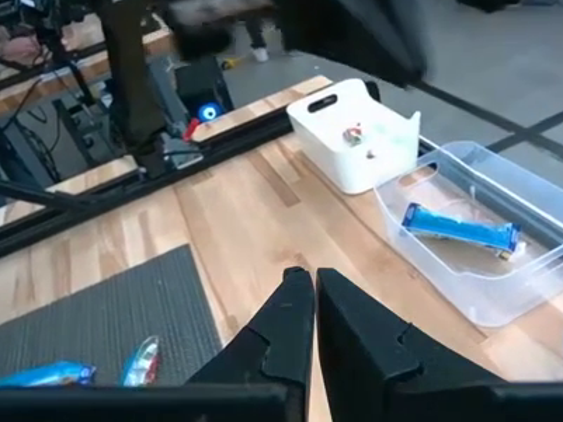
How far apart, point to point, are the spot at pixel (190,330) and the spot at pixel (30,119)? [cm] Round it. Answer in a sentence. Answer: The actual distance between the spot at pixel (190,330) and the spot at pixel (30,119) is close to 166 centimeters.
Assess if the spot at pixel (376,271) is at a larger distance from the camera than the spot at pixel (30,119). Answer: No
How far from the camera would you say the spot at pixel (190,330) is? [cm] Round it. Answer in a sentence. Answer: Measured from the camera, the spot at pixel (190,330) is 53 centimeters away.
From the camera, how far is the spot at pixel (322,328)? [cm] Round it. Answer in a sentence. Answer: The spot at pixel (322,328) sits 9 centimeters from the camera.
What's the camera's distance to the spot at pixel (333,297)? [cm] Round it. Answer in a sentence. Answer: The spot at pixel (333,297) lies at roughly 9 centimeters from the camera.
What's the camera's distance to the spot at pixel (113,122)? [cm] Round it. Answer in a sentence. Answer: Along the camera's viewing axis, the spot at pixel (113,122) is 72 centimeters out.
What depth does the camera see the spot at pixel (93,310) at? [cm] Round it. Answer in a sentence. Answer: The estimated depth of the spot at pixel (93,310) from the camera is 60 centimeters.
